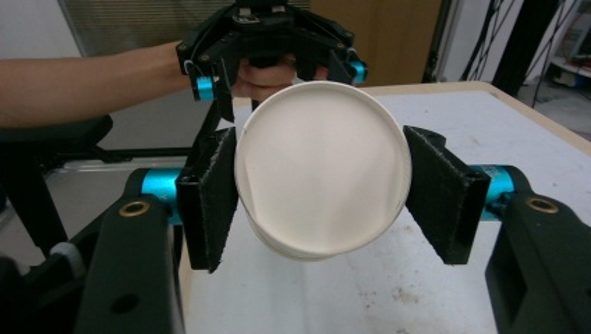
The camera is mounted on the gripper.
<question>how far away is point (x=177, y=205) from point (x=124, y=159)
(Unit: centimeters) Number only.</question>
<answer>145.4</answer>
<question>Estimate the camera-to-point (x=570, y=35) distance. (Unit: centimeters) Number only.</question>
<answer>237.2</answer>
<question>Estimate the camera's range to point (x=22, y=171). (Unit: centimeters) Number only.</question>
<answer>42.9</answer>
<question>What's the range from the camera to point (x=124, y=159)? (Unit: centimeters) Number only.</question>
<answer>133.5</answer>
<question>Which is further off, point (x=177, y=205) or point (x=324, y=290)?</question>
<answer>point (x=324, y=290)</answer>
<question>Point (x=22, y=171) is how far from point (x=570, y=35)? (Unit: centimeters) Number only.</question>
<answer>337.4</answer>
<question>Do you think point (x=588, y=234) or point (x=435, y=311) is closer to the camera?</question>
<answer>point (x=588, y=234)</answer>
